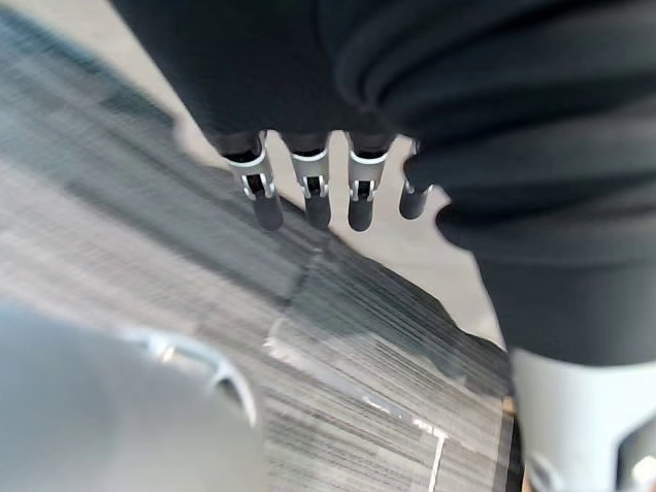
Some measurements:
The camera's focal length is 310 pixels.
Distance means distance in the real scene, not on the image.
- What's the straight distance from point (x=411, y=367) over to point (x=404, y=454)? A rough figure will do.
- Approximately 19cm.
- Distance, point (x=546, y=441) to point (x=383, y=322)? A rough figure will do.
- Approximately 68cm.
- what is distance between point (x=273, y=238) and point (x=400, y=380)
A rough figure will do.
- Approximately 45cm.
